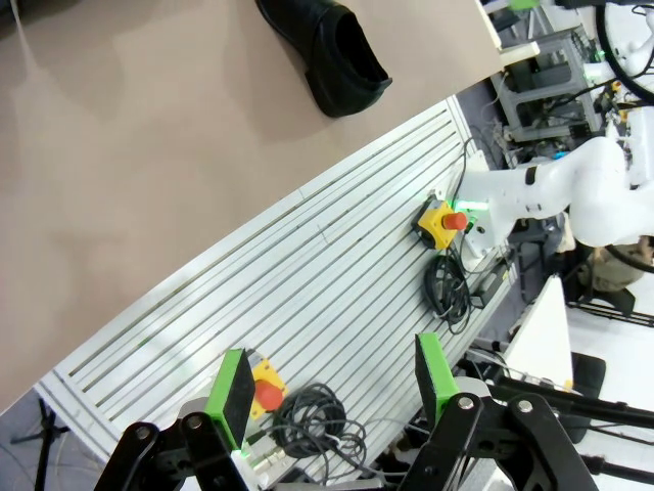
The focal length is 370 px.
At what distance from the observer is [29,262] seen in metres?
0.285

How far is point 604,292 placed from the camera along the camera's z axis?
6.991 ft

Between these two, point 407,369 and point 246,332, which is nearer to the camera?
point 246,332

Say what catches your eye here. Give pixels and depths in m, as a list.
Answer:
- shoe [327,46]: 0.385 m

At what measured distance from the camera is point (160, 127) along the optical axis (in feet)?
1.183

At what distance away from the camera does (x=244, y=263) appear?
1.873ft

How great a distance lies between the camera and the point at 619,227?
20.68 inches

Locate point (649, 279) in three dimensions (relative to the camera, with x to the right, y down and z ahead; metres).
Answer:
(2.662, 0.231, 2.254)

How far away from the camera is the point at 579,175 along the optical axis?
0.596m

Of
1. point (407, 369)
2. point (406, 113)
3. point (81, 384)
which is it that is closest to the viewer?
point (81, 384)

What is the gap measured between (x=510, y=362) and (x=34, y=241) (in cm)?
102.1

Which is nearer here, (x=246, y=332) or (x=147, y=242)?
(x=147, y=242)

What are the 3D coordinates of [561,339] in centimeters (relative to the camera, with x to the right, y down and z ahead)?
(81.7, 30.6, 110.7)

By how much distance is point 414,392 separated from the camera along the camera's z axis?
0.806m

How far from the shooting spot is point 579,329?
236.5 centimetres

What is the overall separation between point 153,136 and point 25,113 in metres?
0.154

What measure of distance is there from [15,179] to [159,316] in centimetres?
28.9

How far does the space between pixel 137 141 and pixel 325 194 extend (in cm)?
36.2
